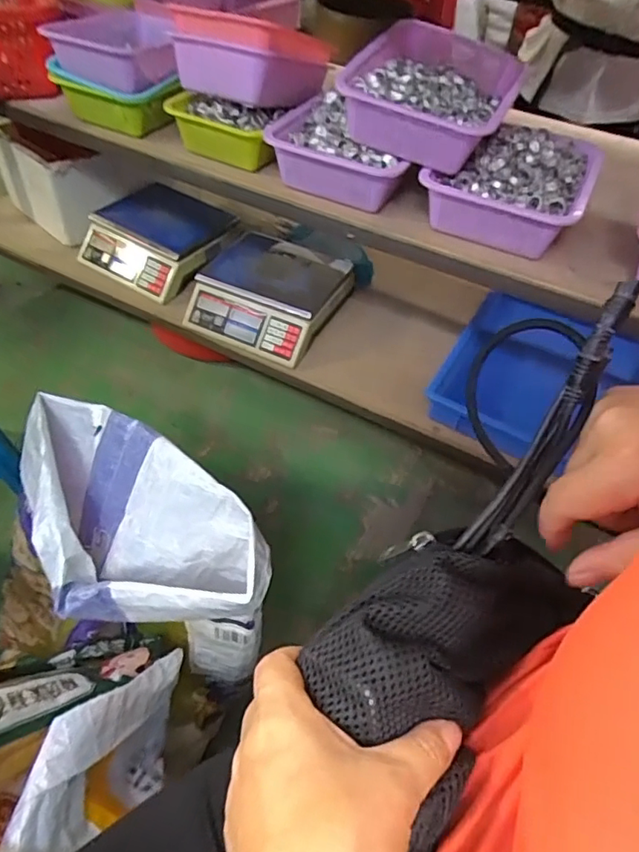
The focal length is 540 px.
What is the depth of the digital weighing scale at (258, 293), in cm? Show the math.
Edges: (199, 270), (329, 319)
Physical size ≈ 31.2 cm
Size in pixels = √((329 − 199)² + (319 − 270)²) = 139 px
Depth = focal length × physical size / size in pixels = 540 × 31.2 / 139 = 121.2 cm
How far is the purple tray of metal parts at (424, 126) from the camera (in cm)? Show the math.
Edges: (346, 64), (501, 124)
Physical size ≈ 24.0 cm
Size in pixels = √((501 − 346)² + (124 − 64)²) = 166 px
Depth = focal length × physical size / size in pixels = 540 × 24.0 / 166 = 78.1 cm
